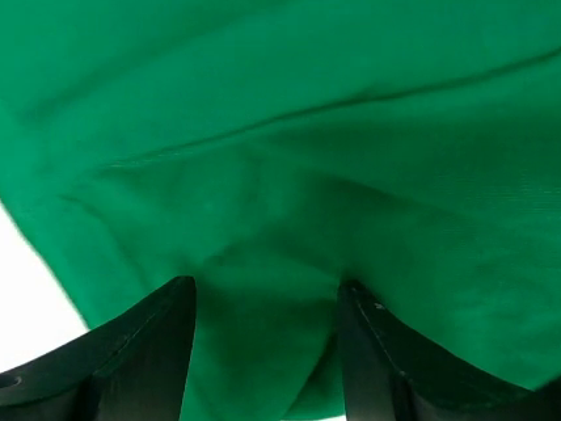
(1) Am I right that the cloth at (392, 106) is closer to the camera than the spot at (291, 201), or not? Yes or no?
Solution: Yes
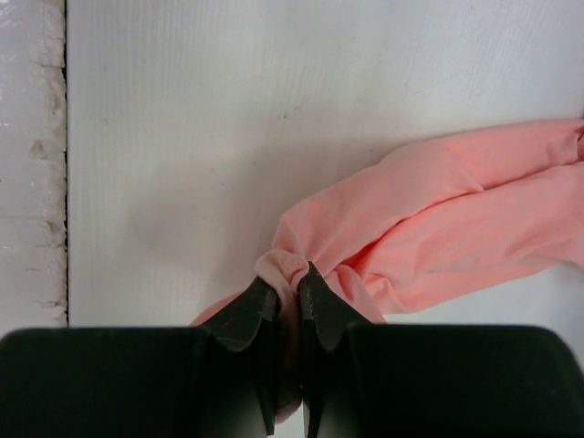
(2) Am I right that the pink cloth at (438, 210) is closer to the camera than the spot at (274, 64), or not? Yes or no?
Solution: No
